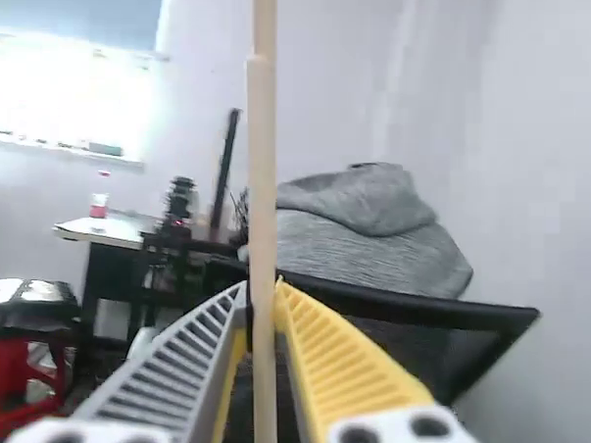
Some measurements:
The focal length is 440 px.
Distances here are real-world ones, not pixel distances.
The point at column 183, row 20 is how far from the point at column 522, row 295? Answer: It's about 1.64 m.
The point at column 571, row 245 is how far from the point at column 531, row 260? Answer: It's about 0.13 m.
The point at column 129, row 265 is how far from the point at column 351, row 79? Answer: It's about 1.21 m.
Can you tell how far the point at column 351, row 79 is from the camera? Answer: Approximately 1.93 m.
